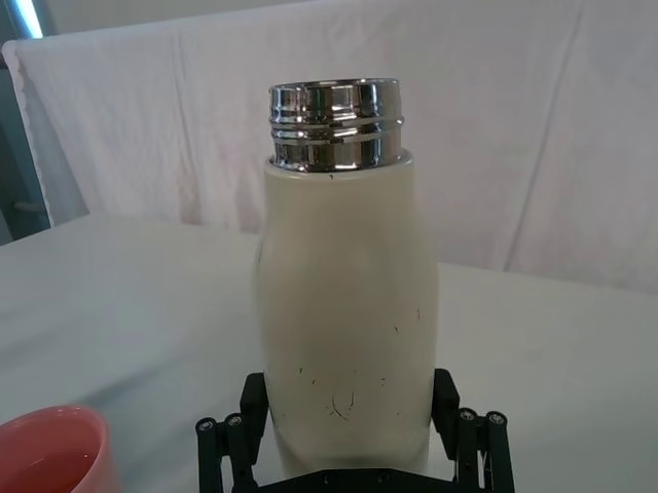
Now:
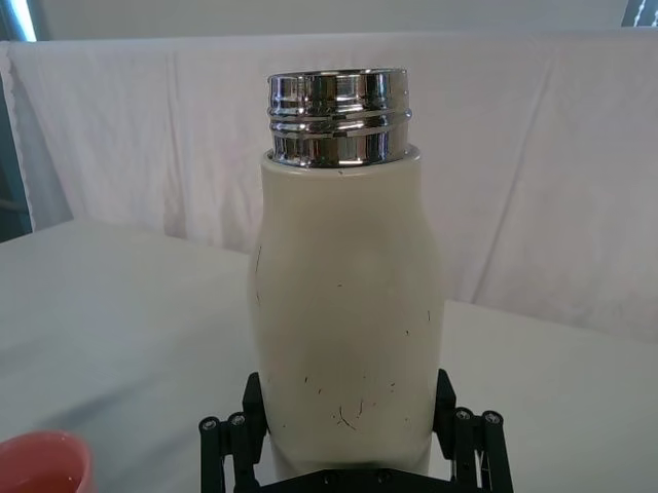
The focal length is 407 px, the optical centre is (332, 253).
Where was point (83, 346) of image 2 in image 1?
[102, 332]
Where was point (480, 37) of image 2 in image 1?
out of view
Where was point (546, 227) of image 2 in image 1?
[581, 185]
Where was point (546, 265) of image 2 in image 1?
[583, 226]
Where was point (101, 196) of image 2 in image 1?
[115, 190]
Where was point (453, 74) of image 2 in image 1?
[473, 25]
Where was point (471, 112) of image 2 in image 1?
[494, 65]
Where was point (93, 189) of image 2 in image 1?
[107, 183]
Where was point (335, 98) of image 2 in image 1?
moved
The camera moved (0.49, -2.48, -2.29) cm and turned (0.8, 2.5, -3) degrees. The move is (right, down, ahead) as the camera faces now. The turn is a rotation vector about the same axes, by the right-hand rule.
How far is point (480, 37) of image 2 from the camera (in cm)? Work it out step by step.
Same point in image 1: out of view, so can't triangulate
Estimated depth ≈ 44.2 cm
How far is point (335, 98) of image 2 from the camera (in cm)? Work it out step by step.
Same point in image 1: it moved, so can't triangulate
Estimated depth ≈ 10.4 cm
